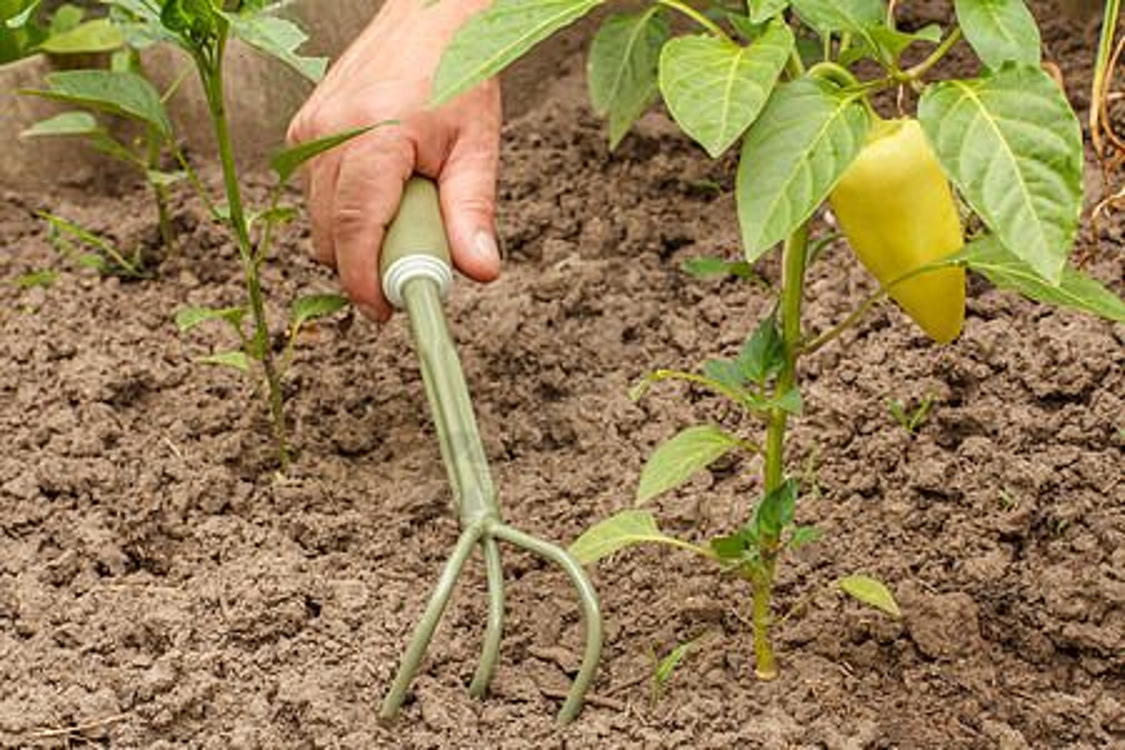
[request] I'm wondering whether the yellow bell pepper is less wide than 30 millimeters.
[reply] No
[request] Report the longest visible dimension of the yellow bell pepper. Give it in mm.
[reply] About 88 millimeters
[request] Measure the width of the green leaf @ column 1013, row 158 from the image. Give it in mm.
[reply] About 46 millimeters
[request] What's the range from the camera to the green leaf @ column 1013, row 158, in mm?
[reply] About 678 millimeters
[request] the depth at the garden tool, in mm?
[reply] About 873 millimeters
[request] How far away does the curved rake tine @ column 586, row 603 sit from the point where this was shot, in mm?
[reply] About 844 millimeters
